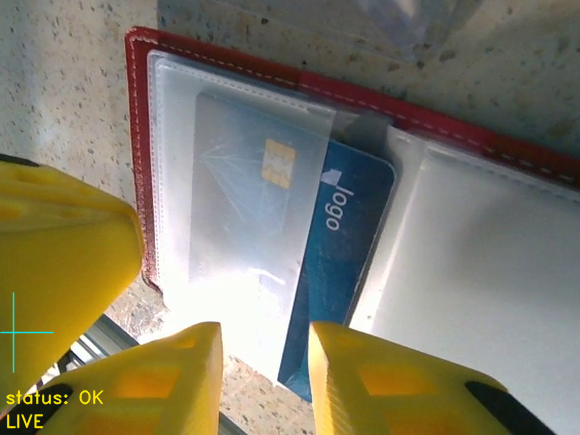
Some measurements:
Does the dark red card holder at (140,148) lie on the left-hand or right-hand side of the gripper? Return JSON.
{"value": "left"}

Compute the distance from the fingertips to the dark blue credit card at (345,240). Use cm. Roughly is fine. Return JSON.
{"value_cm": 3}

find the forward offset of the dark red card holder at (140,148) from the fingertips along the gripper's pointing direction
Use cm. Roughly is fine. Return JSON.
{"value_cm": 6}

